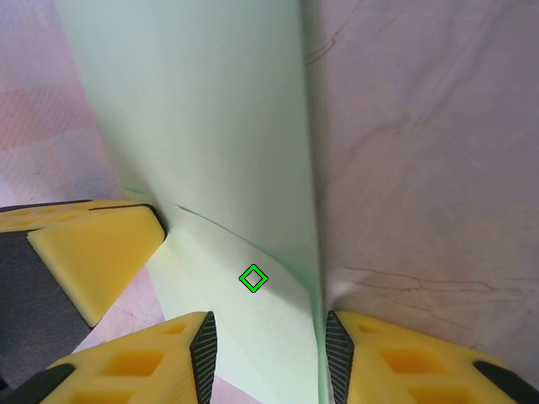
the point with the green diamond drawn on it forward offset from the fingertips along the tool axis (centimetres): 1.9
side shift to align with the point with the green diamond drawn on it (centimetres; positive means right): -0.6
